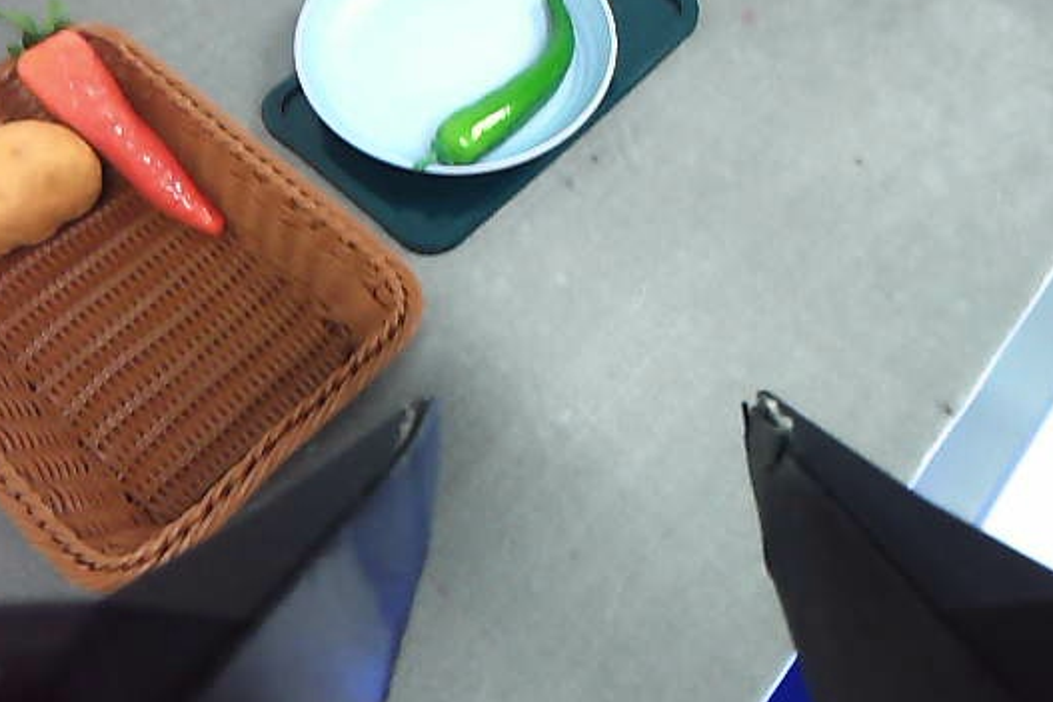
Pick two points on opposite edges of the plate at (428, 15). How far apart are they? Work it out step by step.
Physical size ≈ 20.1 cm
Opposite edges: (299, 74), (612, 21)
Apparent size = √((612 - 299)² + (74 - 21)²) = 317 px
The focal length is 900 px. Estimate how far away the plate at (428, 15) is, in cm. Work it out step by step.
Depth = focal length × physical size / apparent size = 900 × 20.1 / 317 = 57.1 cm
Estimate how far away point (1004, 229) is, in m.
0.544
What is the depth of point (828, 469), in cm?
10.5
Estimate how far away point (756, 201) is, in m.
0.547
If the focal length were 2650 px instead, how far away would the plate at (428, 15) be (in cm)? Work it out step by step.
Depth = focal length × physical size / apparent size = 2650 × 20.1 / 317 = 168.0 cm
